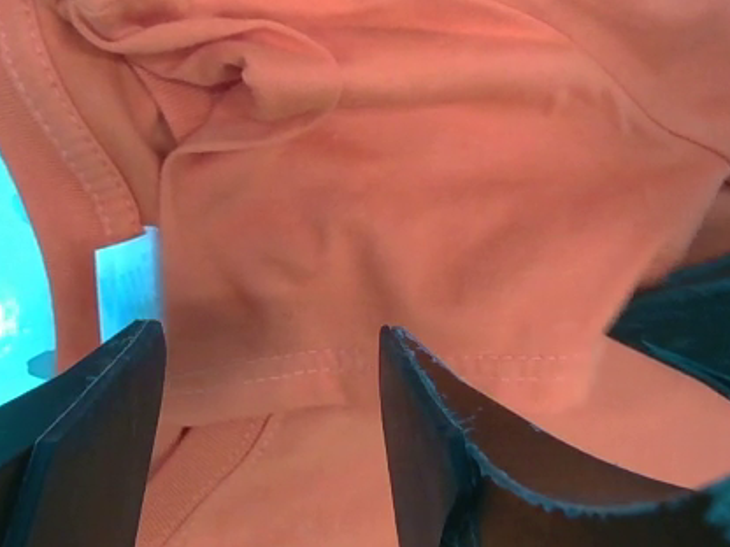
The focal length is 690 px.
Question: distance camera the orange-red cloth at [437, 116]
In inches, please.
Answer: 7.4 inches

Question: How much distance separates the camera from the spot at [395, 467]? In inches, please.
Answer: 5.0 inches

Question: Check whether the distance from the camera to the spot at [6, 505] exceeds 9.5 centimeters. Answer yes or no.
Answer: No

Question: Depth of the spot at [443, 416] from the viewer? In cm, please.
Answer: 9.6 centimeters

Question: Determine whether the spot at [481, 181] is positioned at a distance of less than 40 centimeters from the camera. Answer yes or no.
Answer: Yes

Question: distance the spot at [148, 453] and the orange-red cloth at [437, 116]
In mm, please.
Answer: 115 millimeters

